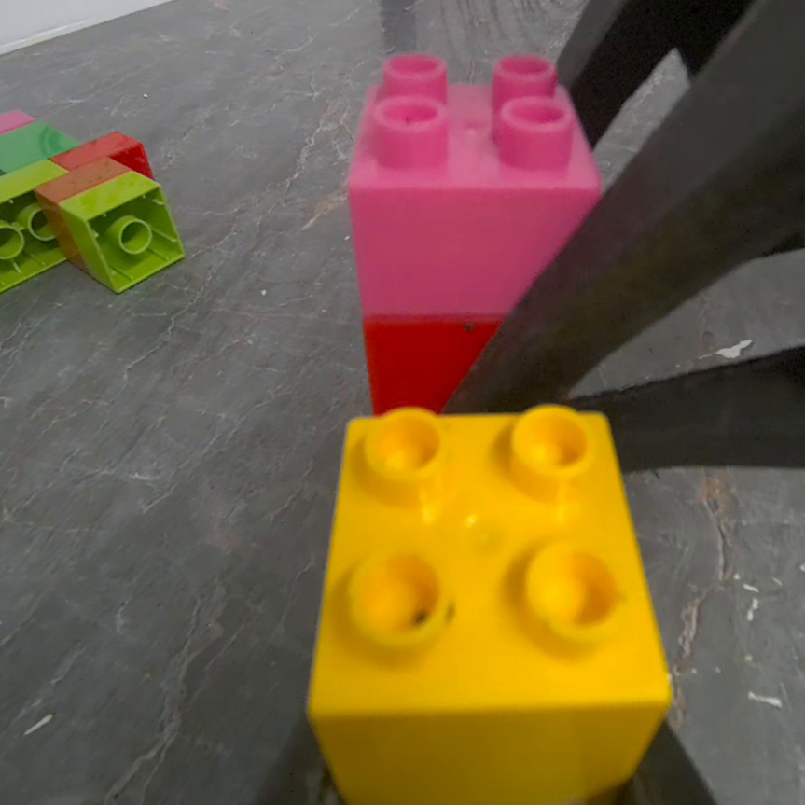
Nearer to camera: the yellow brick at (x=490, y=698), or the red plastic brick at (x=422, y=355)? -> Closer: the yellow brick
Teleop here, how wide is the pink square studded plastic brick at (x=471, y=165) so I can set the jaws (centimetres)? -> That'd be about 3.1 cm.
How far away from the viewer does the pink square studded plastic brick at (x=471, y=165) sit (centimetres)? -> Depth: 8.1 cm.
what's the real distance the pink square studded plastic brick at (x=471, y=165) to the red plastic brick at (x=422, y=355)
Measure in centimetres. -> About 2.7 cm, straight-line.
